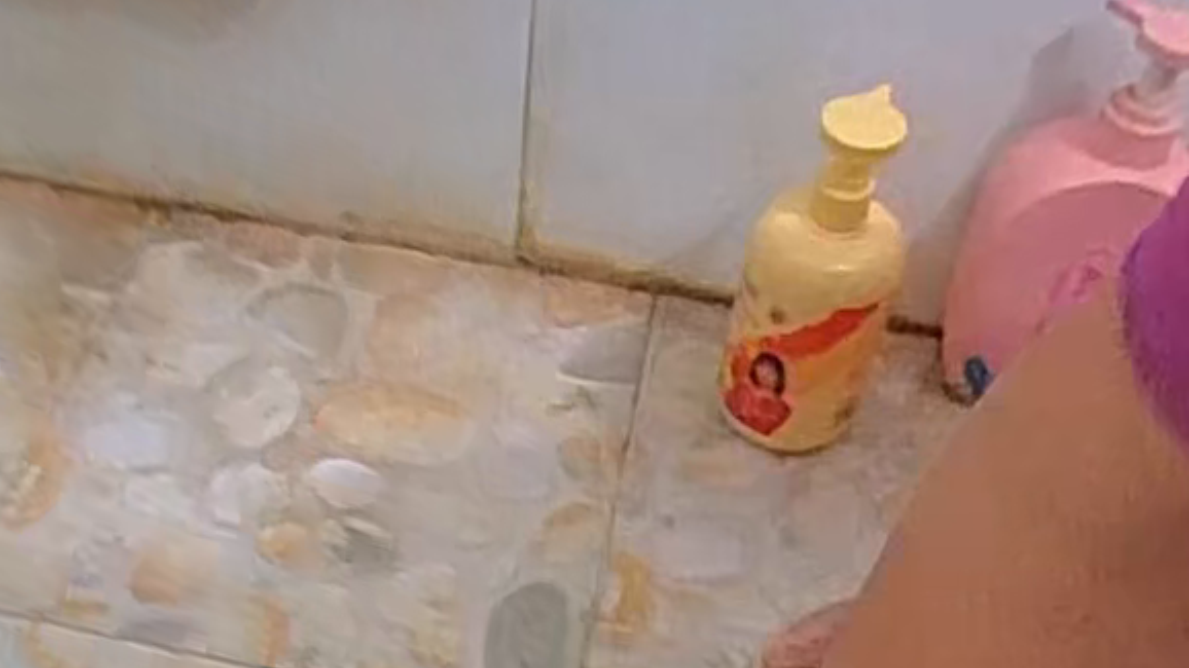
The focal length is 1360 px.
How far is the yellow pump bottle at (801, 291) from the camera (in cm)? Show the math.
Opposite edges: (875, 86), (782, 454)
Actual size ≈ 18.7 cm
Apparent size = √((875 - 782)² + (454 - 86)²) = 380 px
Depth = focal length × actual size / apparent size = 1360 × 18.7 / 380 = 66.9 cm
